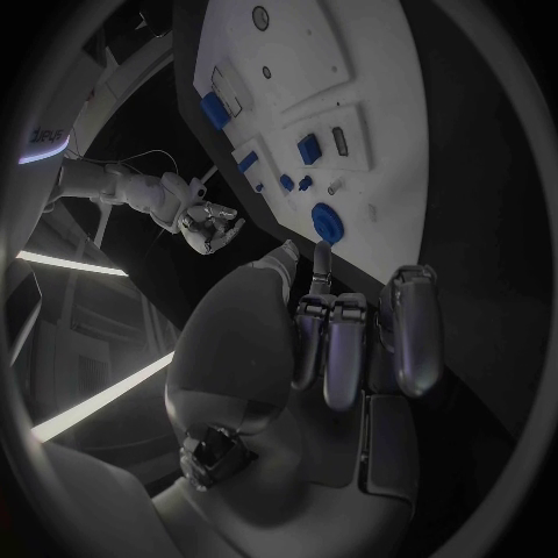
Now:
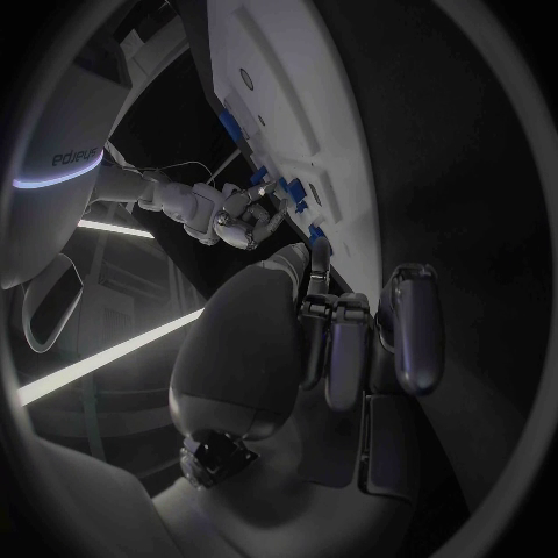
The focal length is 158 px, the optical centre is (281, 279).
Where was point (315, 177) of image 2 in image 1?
[347, 112]
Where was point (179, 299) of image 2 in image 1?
[156, 339]
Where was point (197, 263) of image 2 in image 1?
[172, 297]
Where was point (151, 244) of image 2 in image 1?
[123, 283]
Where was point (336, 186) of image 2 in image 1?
[373, 120]
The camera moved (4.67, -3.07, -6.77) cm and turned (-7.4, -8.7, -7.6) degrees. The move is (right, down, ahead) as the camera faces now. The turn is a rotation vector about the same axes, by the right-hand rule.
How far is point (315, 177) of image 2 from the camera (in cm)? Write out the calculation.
Match in image 1: (347, 112)
Lens distortion: too large to triangulate
Estimated depth: about 13.4 cm
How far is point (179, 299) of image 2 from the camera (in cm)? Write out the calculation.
Match in image 1: (156, 339)
Lens distortion: too large to triangulate
Estimated depth: about 262.5 cm
